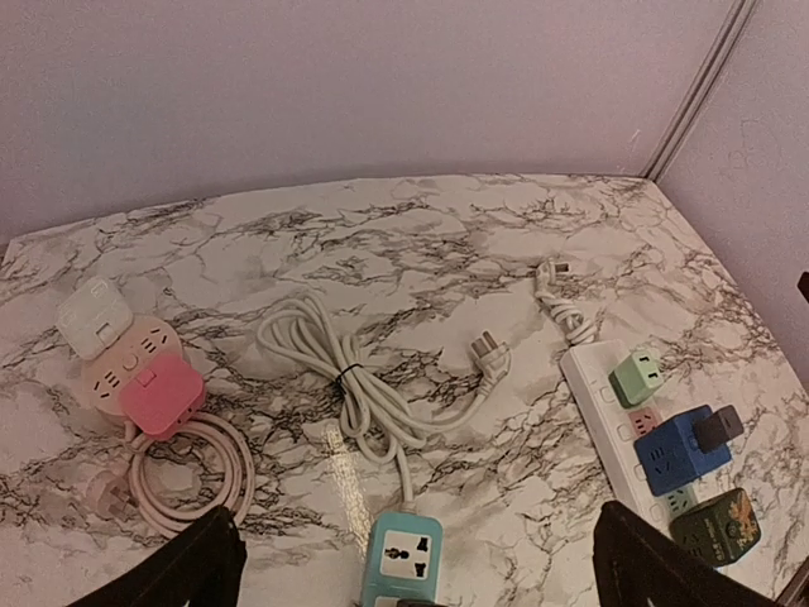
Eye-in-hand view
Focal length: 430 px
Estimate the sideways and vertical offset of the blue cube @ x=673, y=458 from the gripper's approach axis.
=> 22.2 cm right, 15.4 cm down.
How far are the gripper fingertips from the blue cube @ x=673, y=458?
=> 31.6 cm.
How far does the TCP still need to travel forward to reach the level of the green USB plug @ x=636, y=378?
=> 23.6 cm.
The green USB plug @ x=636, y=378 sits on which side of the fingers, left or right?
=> Right.
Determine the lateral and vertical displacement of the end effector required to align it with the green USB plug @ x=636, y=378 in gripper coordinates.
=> 20.6 cm right, 11.8 cm down.
